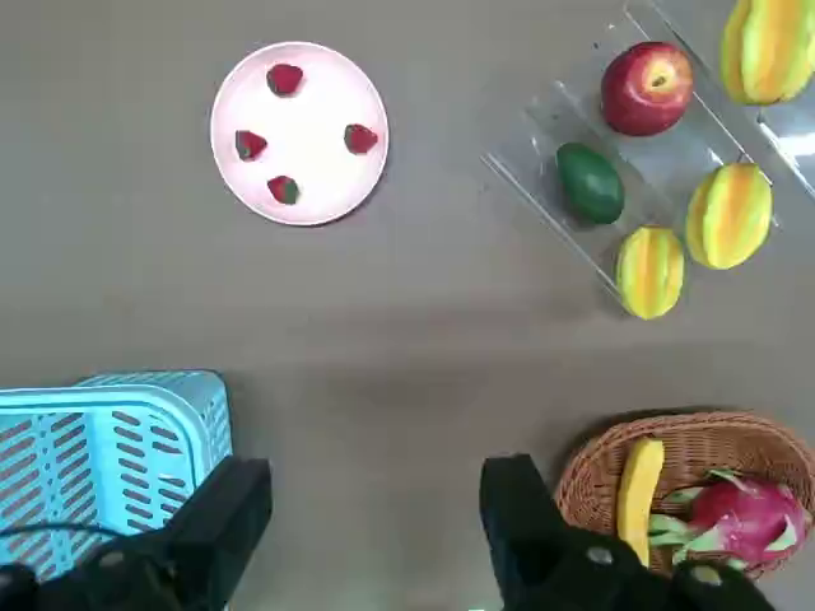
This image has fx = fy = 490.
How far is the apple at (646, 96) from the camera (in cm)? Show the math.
Actual size ≈ 7.8 cm
Endpoints: (646, 42), (646, 135)
Size in pixels = 135 - 42 = 93 px
Depth = focal length × actual size / size in pixels = 490 × 7.8 / 93 = 41.1 cm
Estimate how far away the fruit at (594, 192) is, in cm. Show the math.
Actual size ≈ 8.7 cm
Endpoints: (580, 145), (603, 223)
Size in pixels = √((603 - 580)² + (223 - 145)²) = 81 px
Depth = focal length × actual size / size in pixels = 490 × 8.7 / 81 = 52.6 cm
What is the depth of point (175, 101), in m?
0.56
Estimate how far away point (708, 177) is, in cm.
48.2
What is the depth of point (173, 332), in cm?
60.8
